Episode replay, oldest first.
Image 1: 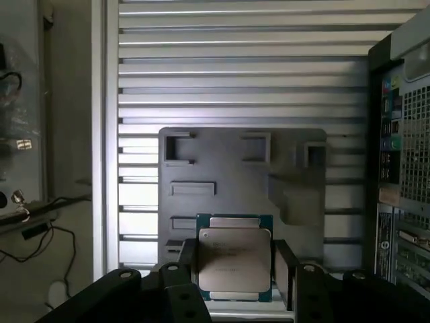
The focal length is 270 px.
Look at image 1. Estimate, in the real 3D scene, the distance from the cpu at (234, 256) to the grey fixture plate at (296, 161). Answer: 8.4 inches
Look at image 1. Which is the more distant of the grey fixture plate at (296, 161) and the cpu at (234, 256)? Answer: the grey fixture plate
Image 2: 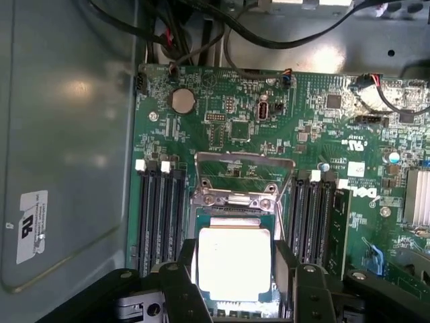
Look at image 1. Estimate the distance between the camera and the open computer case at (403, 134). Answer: 10.8 inches
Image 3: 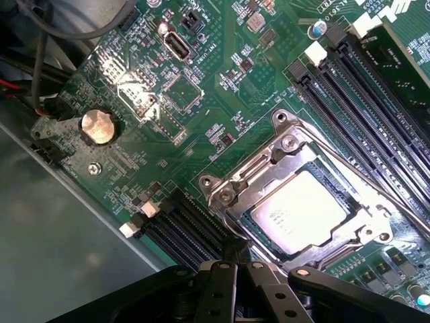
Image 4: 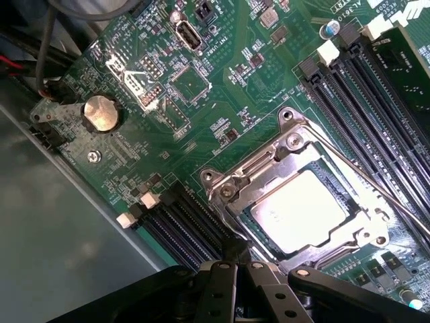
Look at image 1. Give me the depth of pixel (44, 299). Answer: 48.7 inches
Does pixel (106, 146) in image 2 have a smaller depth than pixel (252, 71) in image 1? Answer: yes
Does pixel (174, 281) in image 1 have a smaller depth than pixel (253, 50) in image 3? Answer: yes
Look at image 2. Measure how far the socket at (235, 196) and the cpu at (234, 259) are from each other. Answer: 3.1 inches
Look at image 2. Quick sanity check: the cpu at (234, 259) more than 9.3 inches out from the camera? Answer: no
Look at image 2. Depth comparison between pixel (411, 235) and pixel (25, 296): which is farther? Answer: pixel (411, 235)
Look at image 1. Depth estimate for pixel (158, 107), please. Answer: 13.6 inches
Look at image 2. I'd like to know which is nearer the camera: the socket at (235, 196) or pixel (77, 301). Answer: pixel (77, 301)
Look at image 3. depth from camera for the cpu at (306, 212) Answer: 5.9 inches
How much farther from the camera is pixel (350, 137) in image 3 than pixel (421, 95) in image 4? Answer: 1.0 inches
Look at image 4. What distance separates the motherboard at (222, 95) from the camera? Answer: 5.6 inches
